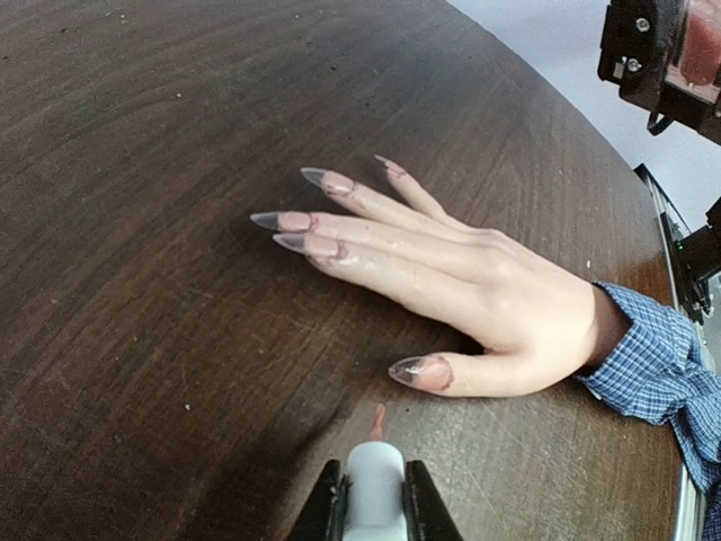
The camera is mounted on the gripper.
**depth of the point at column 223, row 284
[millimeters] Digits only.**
136

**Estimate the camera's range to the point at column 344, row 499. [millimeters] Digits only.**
75

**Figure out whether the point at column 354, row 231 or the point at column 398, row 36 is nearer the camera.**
point at column 354, row 231

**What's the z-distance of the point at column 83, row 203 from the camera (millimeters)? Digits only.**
121

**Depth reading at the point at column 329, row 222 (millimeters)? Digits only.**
135

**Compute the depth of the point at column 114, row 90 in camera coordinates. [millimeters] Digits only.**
148

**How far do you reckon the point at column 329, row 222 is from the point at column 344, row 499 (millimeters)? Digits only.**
92

